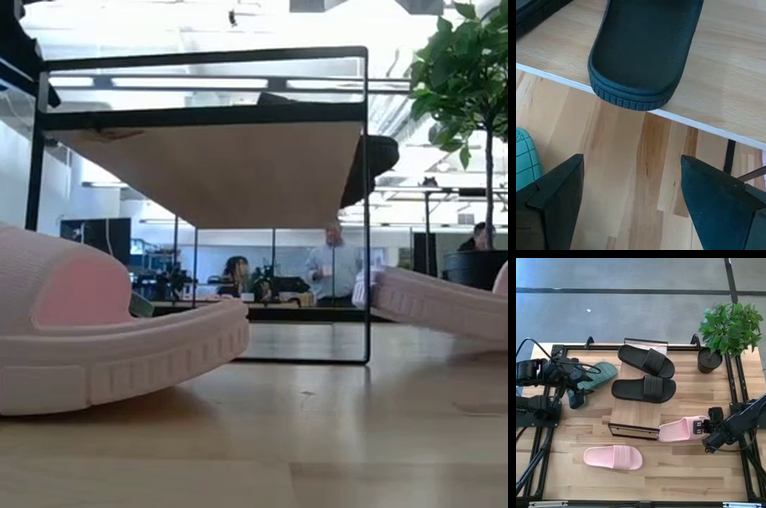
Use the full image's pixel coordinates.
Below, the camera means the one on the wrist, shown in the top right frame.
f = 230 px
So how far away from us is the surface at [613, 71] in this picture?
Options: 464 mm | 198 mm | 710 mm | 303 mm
198 mm

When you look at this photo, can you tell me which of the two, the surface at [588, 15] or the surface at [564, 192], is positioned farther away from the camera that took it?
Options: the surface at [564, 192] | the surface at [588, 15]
the surface at [588, 15]

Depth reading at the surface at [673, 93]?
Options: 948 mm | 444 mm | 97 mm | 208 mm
208 mm

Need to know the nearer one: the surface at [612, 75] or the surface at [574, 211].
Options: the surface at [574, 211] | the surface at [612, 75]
the surface at [574, 211]

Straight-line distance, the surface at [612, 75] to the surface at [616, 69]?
8 mm

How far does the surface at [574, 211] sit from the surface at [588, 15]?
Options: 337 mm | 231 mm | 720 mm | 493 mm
231 mm

